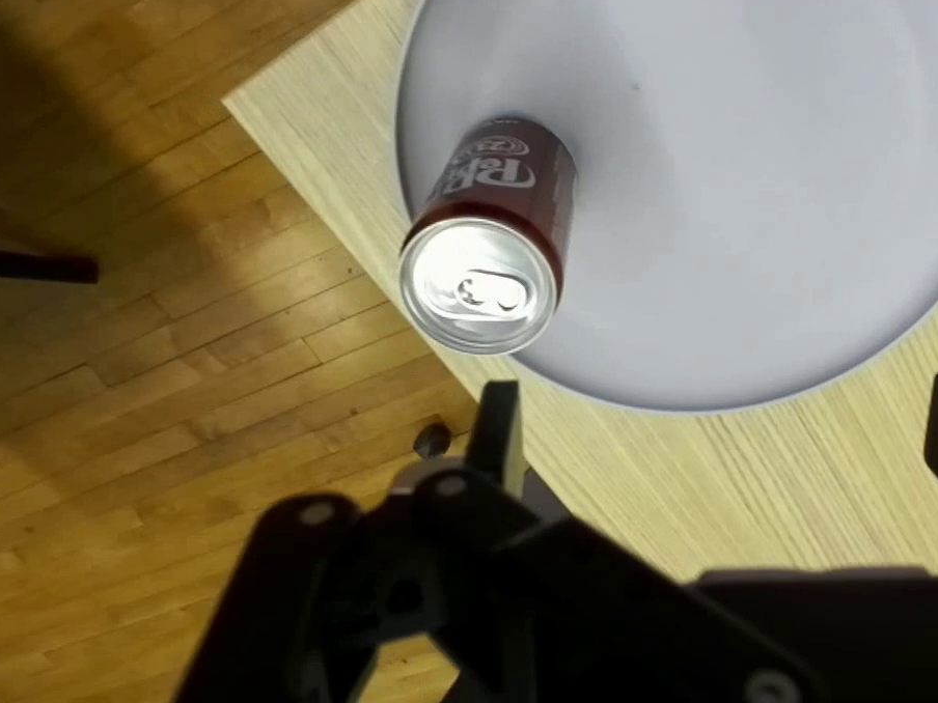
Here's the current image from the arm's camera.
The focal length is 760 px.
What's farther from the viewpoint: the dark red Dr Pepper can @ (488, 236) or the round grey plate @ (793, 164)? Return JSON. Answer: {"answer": "round grey plate"}
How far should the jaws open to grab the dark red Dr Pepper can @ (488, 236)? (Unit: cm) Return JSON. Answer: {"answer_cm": 5.2}
